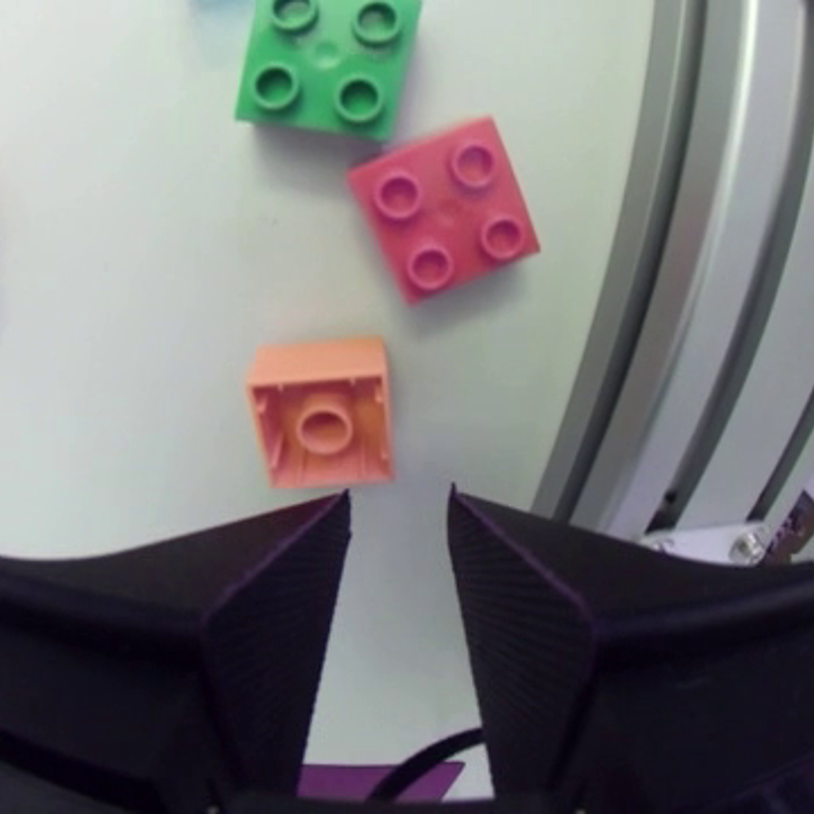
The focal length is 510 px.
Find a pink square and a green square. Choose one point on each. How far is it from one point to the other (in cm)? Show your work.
Pink square: pixel (446, 204), depth ≈ 9.8 cm
Green square: pixel (333, 55), depth ≈ 8.3 cm
Difference across the image ≈ 3.4 cm
Depth difference = 9.8 − 8.3 = 1.5 cm
Total distance = √(difference across the image² + depth difference²) = √(3.4² + 1.5²) = 3.7 cm
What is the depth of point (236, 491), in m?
0.15
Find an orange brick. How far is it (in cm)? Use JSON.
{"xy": [322, 412], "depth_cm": 12.1}
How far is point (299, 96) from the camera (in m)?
0.09
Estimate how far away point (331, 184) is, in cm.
11.3
